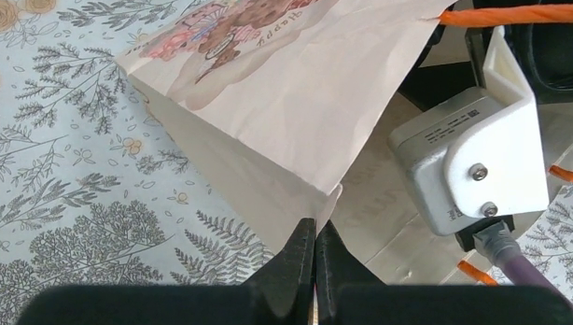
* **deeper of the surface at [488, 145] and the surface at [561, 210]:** The surface at [561, 210].
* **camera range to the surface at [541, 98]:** 169mm.
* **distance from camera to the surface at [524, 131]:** 120mm.
